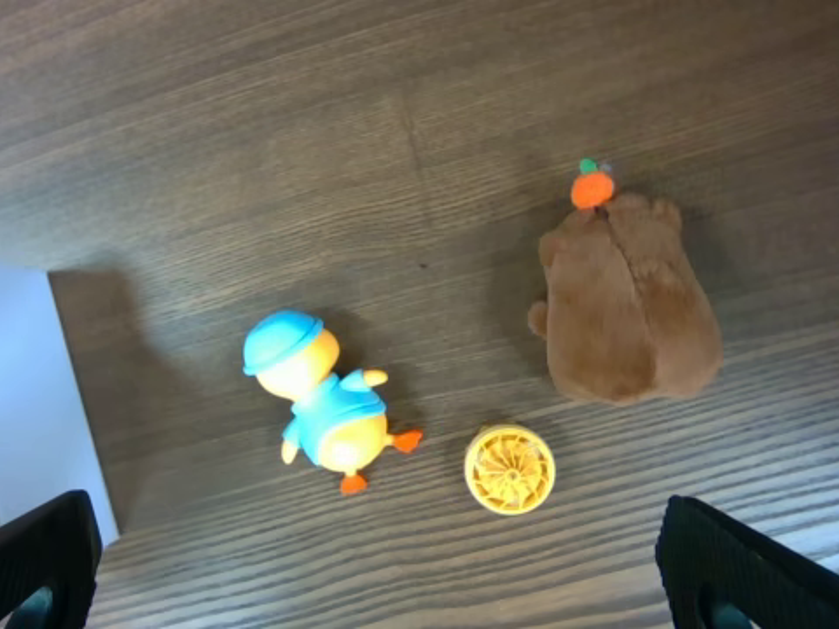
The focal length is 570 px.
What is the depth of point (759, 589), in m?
0.071
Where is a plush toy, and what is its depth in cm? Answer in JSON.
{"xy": [623, 320], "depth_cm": 26.4}
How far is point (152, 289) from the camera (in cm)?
38.0
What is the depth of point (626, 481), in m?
0.341
